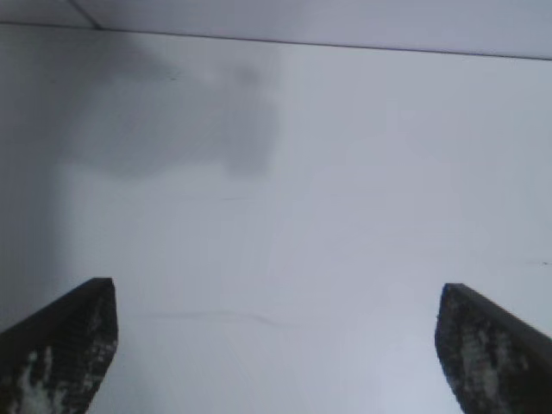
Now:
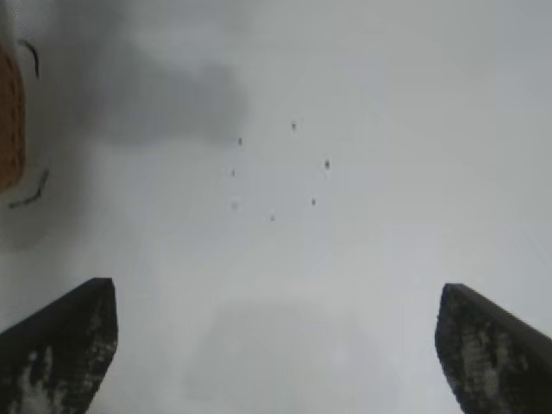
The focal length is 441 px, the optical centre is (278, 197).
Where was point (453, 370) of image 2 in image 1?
on the gripper
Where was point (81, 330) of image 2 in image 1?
on the gripper
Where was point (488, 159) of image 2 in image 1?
out of view
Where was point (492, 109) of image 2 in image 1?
out of view
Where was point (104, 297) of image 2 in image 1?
on the gripper
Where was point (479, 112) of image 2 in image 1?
out of view
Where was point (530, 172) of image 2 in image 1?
out of view
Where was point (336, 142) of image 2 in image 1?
out of view
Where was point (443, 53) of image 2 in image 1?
out of view
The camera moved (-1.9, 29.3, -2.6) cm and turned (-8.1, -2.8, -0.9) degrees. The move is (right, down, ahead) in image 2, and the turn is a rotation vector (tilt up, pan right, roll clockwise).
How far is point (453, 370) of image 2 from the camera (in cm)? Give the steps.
Same point in image 1: it moves with the camera, so can't triangulate
Depth by eye ≈ 11.3 cm
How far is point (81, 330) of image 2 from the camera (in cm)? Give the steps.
Same point in image 1: it moves with the camera, so can't triangulate
Depth by eye ≈ 10.0 cm
